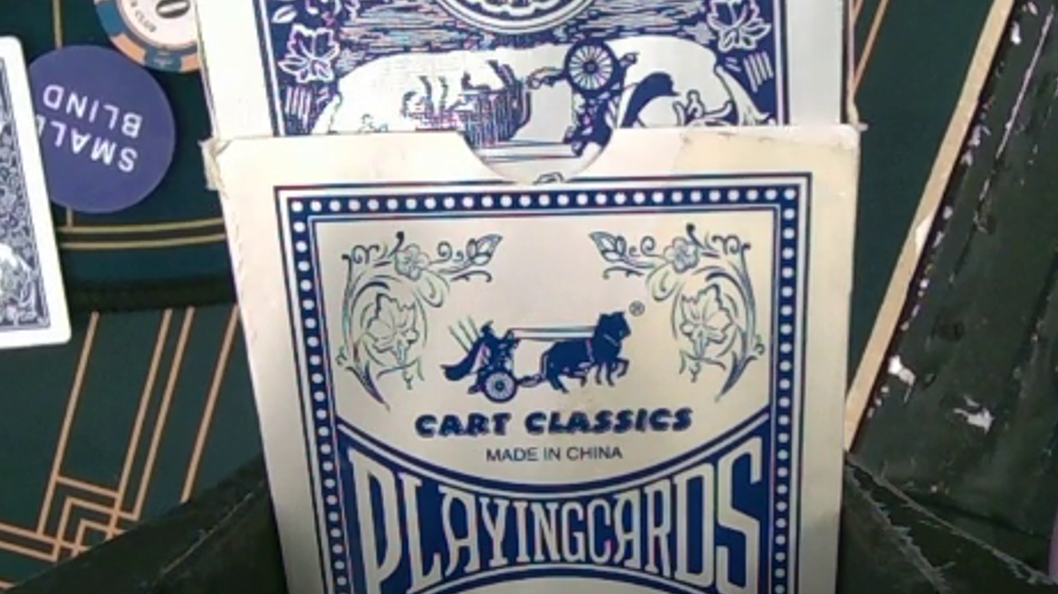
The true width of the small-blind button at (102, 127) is 3.8 cm.
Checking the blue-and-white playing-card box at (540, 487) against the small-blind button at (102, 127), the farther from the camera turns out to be the small-blind button.
